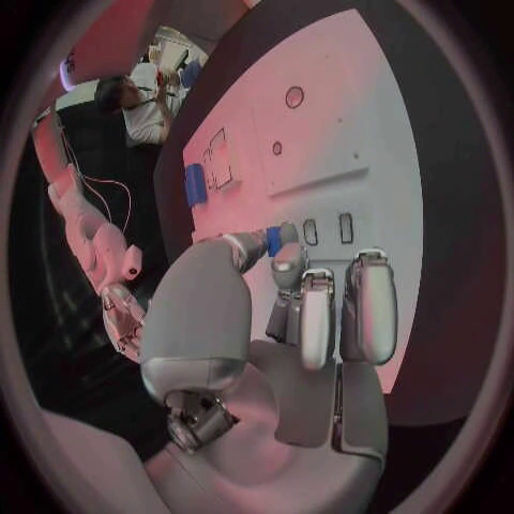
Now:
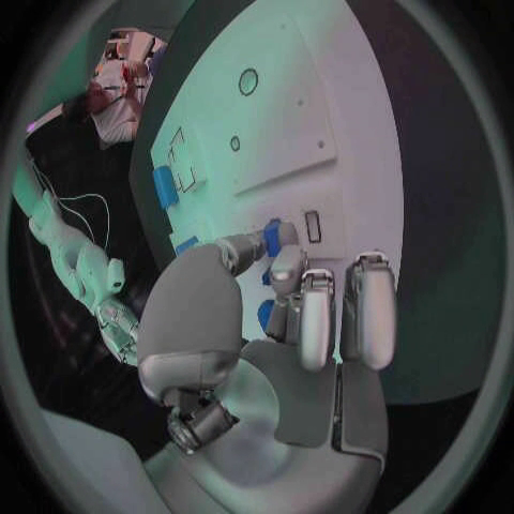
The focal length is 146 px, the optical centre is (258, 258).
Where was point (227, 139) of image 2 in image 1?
[269, 144]
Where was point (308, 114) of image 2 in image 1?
[346, 130]
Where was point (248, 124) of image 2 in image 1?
[292, 133]
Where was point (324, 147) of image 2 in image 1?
[359, 158]
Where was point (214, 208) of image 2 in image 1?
[246, 207]
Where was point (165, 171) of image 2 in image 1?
[198, 169]
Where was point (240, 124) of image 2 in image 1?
[283, 132]
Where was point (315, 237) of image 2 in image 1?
[347, 238]
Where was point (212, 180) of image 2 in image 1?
[248, 180]
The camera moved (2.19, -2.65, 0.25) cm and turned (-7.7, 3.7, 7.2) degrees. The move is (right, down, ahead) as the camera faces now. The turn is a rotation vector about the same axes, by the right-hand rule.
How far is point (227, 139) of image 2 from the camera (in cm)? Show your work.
Same point in image 1: (269, 144)
Lens distortion: too large to triangulate
Depth by eye ≈ 13.4 cm
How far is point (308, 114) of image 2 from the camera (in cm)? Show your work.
Same point in image 1: (346, 130)
Lens distortion: too large to triangulate
Depth by eye ≈ 8.6 cm
